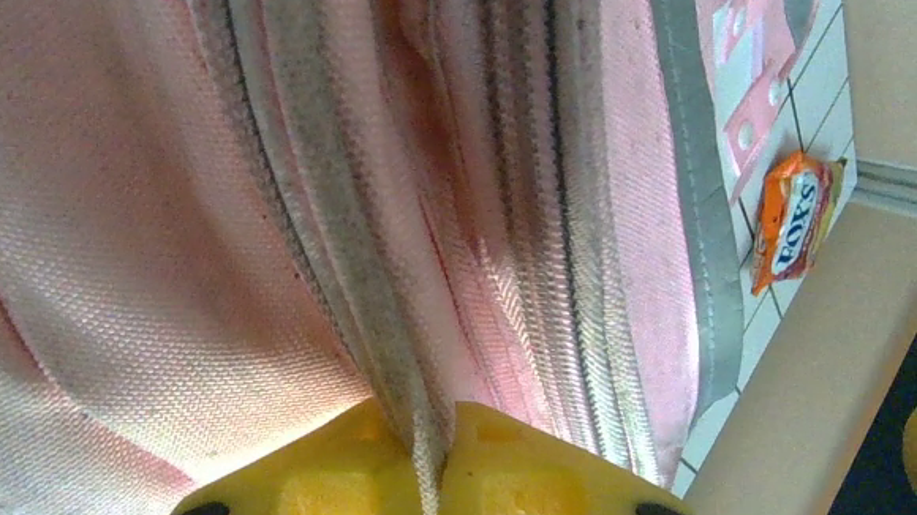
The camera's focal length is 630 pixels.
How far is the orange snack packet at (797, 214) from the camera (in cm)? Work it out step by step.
Physical size ≈ 11.6 cm
Edge pixels: (785, 279), (808, 156)
Size in the image = √((808 − 785)² + (279 − 156)²) = 125 px
Distance from the camera = focal length × physical size / size in the image = 630 × 11.6 / 125 = 58.5 cm
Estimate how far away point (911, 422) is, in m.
0.65
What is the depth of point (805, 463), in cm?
67.9
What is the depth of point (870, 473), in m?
0.65
